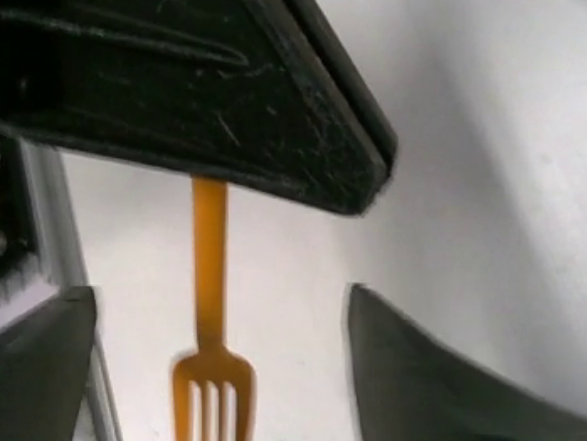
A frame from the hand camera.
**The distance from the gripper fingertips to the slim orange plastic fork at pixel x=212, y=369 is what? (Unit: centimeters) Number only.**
1.6

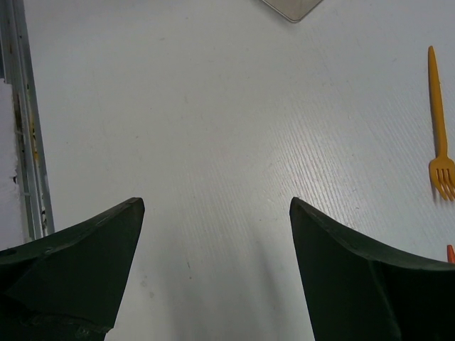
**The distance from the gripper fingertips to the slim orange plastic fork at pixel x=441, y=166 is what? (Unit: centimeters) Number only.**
26.1

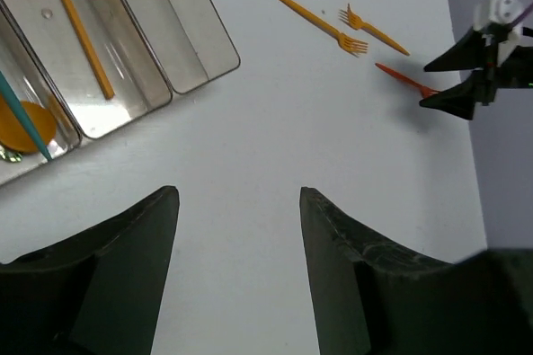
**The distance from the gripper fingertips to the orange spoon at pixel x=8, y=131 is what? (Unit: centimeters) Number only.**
21.1

